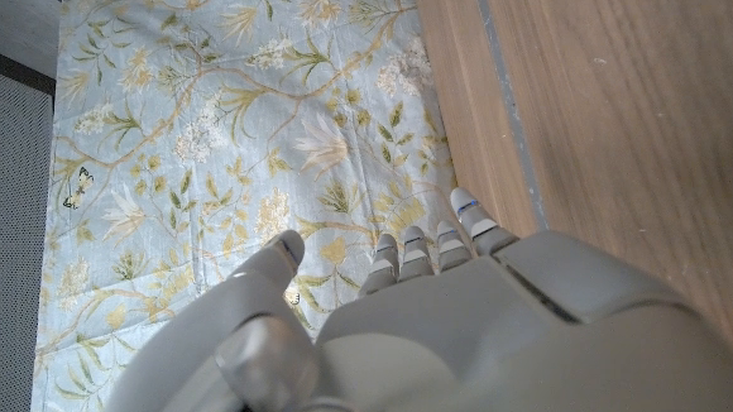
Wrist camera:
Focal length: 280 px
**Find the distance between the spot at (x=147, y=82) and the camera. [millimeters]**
634

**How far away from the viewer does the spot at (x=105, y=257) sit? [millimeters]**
561

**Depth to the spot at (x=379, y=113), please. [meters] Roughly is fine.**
0.53

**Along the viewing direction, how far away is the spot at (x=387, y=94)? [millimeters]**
537

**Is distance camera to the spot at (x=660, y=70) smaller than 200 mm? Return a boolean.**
true

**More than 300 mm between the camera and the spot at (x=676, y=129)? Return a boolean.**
false

